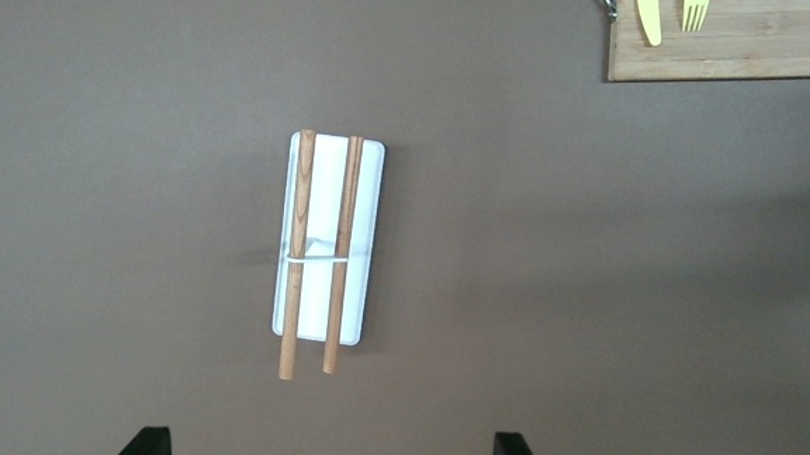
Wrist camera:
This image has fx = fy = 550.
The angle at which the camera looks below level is 83°.
